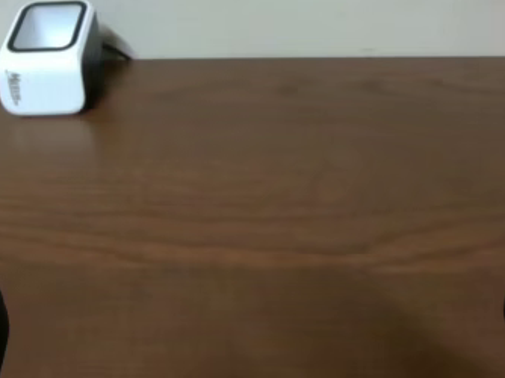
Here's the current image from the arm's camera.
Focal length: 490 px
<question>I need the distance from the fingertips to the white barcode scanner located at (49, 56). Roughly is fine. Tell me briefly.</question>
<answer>Around 0.44 metres to the white barcode scanner located at (49, 56).</answer>
